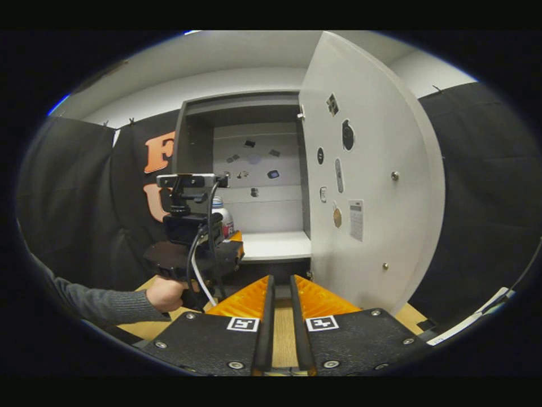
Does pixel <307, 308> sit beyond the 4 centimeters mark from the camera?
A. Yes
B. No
A
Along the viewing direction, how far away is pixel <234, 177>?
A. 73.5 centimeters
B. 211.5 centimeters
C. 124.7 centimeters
A
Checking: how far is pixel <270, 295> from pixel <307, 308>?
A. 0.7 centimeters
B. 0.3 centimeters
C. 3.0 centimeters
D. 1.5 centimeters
C
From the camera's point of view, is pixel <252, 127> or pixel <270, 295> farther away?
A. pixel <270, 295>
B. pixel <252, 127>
B
